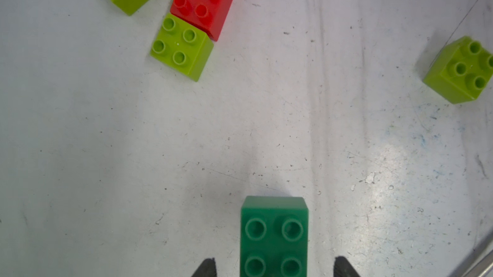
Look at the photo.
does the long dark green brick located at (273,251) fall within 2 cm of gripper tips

Yes.

